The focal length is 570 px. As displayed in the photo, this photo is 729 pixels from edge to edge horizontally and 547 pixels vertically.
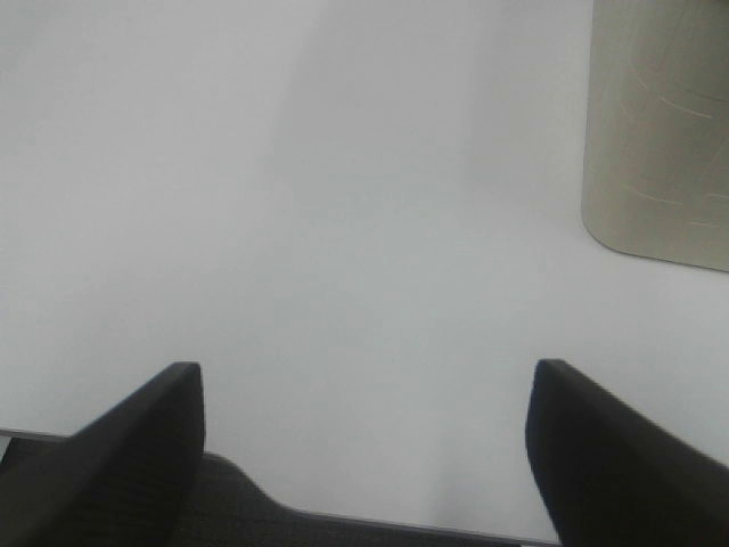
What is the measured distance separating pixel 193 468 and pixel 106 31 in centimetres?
51.7

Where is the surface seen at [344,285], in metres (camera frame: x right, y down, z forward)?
(-0.013, 0.021, 0.381)

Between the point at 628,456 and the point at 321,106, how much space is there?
42.1cm

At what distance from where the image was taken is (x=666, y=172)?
12.47 inches

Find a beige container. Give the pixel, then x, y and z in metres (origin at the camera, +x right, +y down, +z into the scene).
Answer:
(661, 124), at (0.153, -0.067, 0.298)

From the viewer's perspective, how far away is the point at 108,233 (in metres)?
0.405

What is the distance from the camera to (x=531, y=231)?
15.78 inches

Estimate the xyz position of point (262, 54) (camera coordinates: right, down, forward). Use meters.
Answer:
(-0.090, -0.176, 0.504)

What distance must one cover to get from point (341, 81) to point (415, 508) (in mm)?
336

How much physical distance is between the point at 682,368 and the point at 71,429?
1.193ft

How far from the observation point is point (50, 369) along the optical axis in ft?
1.157

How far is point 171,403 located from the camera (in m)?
0.100

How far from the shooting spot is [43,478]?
0.075 m

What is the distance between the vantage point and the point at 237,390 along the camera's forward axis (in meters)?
0.344

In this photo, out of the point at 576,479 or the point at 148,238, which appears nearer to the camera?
the point at 576,479

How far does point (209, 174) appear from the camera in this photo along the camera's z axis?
432 millimetres

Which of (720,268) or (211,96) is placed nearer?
(720,268)

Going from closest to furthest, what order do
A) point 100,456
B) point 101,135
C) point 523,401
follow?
point 100,456 < point 523,401 < point 101,135
